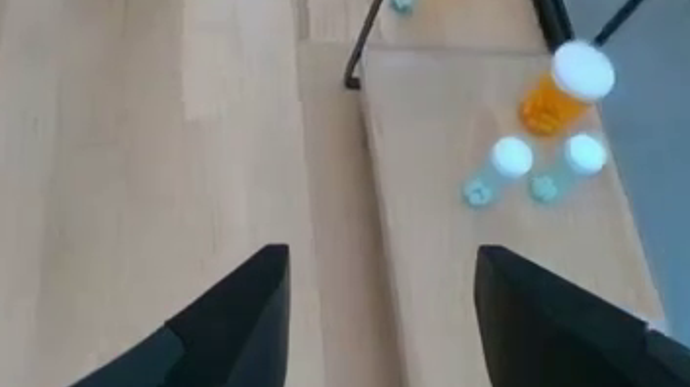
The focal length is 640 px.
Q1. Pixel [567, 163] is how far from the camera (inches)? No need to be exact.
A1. Looks like 17 in.

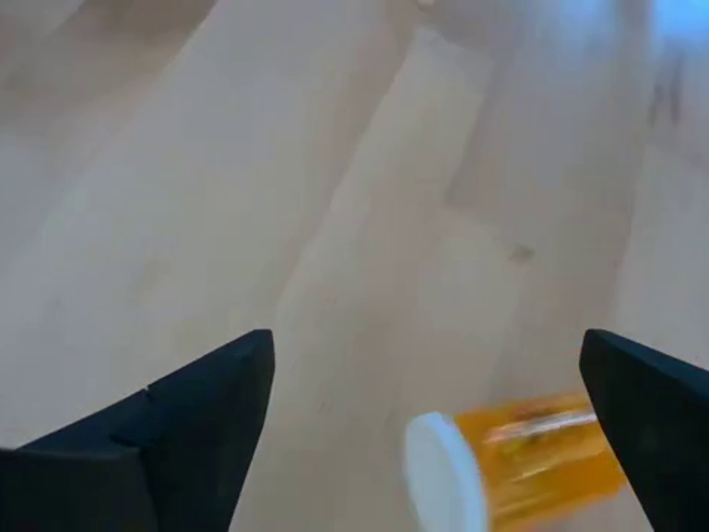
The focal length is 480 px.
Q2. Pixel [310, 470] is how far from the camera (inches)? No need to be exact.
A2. Looks like 7 in.

